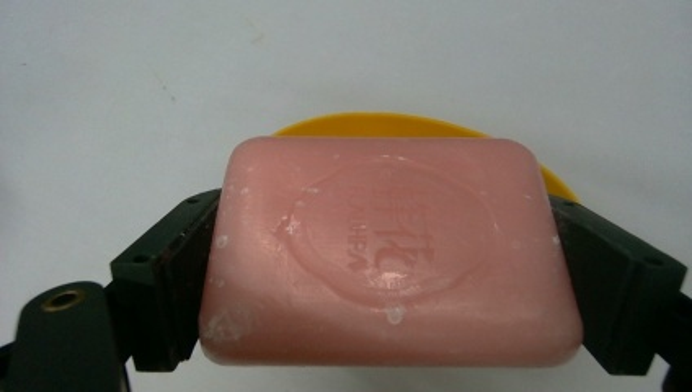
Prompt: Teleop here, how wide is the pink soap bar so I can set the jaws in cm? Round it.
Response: 5

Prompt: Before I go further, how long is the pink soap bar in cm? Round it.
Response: 7

